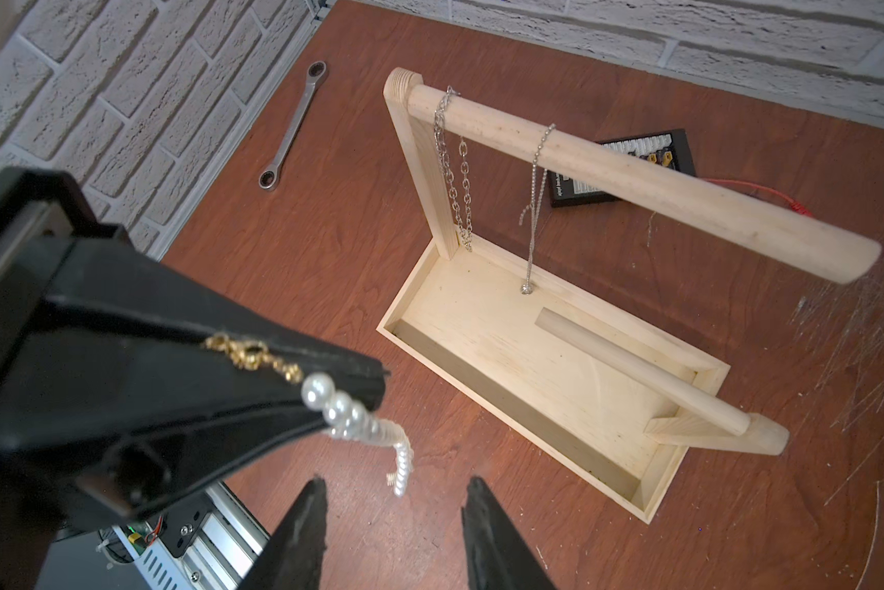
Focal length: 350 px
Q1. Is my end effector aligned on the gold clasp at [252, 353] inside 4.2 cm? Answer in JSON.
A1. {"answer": false}

